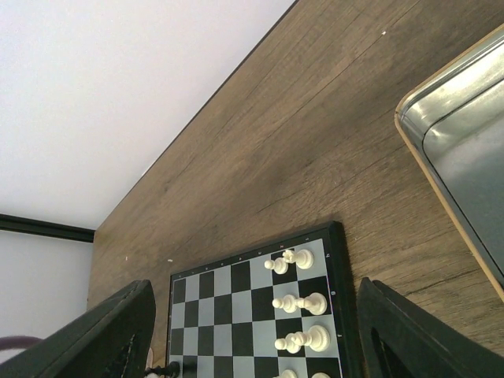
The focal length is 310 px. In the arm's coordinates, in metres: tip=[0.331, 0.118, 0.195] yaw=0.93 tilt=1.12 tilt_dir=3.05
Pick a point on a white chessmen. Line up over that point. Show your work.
White chessmen: pixel (317, 339)
Going straight down, the gripper lands at: (451, 318)
Offset right in the image ≈ -0.092 m
Offset up in the image ≈ -0.014 m
Image right, in the arm's axes = (cos(yaw), sin(yaw)) = (cos(0.93), sin(0.93)) = (0.598, 0.802)
Image up, in the arm's axes = (-sin(yaw), cos(yaw)) = (-0.802, 0.598)
Move = offset right · image right + offset up · image up = -0.092 · (0.598, 0.802) + (-0.014) · (-0.802, 0.598) = (-0.044, -0.082) m
New position = tip + move = (0.331, 0.118) + (-0.044, -0.082) = (0.287, 0.036) m
Length of the move = √((-0.044)² + (-0.082)²) = 0.093 m
Lined up to begin with (within 0.02 m)? 0.093 ≥ 0.02, so no
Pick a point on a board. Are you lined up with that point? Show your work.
Board: pixel (224, 323)
Going straight down, the gripper lands at: (451, 318)
Offset right in the image ≈ -0.222 m
Offset up in the image ≈ -0.001 m
Image right, in the arm's axes = (cos(yaw), sin(yaw)) = (cos(0.93), sin(0.93)) = (0.598, 0.802)
Image up, in the arm's axes = (-sin(yaw), cos(yaw)) = (-0.802, 0.598)
Move = offset right · image right + offset up · image up = -0.222 · (0.598, 0.802) + (-0.001) · (-0.802, 0.598) = (-0.132, -0.179) m
New position = tip + move = (0.331, 0.118) + (-0.132, -0.179) = (0.199, -0.061) m
Length of the move = √((-0.132)² + (-0.179)²) = 0.222 m
Lined up (within 0.02 m)? 0.222 ≥ 0.02, so no
